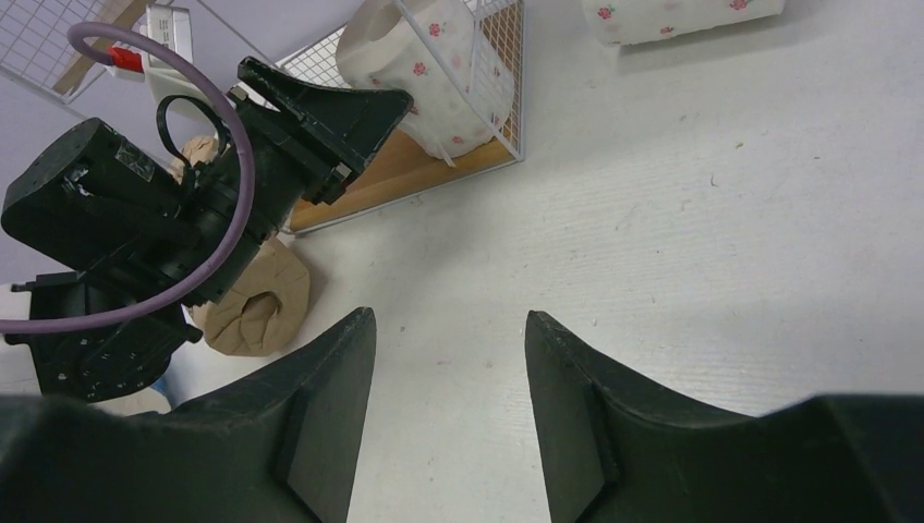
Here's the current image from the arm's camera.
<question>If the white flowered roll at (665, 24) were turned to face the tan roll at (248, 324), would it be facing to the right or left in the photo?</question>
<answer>Left.</answer>
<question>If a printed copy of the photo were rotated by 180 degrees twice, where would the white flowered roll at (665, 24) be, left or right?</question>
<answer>Right.</answer>
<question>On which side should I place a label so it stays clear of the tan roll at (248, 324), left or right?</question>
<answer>Right.</answer>
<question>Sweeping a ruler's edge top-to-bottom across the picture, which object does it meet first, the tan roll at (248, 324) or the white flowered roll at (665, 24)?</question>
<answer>The white flowered roll.</answer>
